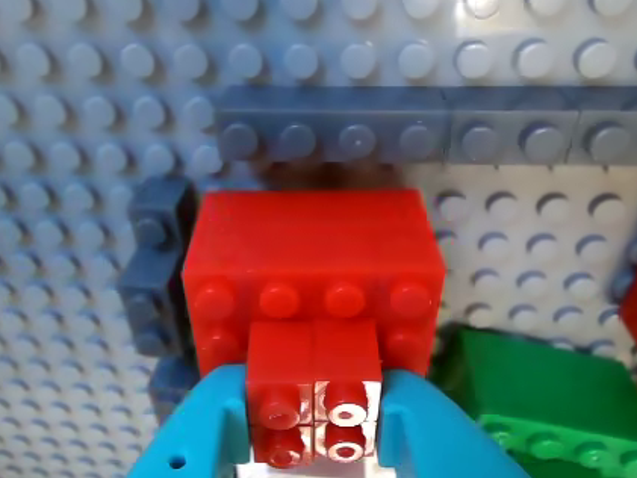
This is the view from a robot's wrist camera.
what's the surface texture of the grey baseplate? It's covered in a regular grid of raised round studs.
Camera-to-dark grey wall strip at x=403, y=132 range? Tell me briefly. About 6.8 cm.
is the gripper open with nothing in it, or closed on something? It's closed on a pair of small red bricks.
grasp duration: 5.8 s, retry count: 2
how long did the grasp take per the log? 5.8 s
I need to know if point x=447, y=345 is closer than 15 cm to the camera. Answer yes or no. Yes
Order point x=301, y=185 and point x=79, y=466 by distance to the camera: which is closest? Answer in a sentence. Point x=301, y=185 sits closer.
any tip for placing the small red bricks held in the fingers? Line up the studs, then press down gently.
